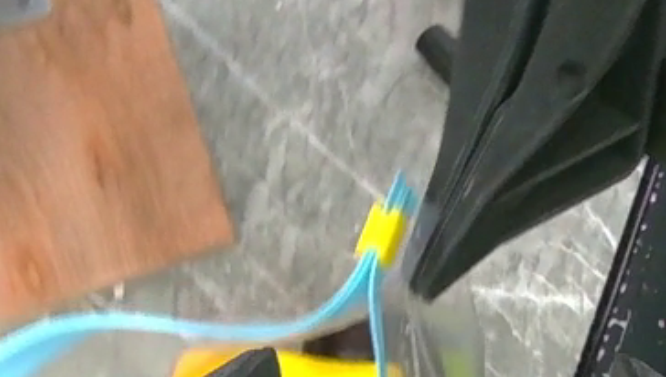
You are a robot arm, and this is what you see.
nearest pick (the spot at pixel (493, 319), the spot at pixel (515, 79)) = The spot at pixel (515, 79)
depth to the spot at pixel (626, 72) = 0.200 metres
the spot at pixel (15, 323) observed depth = 0.454 metres
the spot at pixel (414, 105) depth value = 0.492 metres
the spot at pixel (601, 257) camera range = 0.446 metres
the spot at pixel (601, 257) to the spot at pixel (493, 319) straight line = 0.075 metres
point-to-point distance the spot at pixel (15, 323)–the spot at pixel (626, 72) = 0.368 metres
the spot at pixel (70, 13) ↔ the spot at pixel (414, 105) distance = 0.210 metres
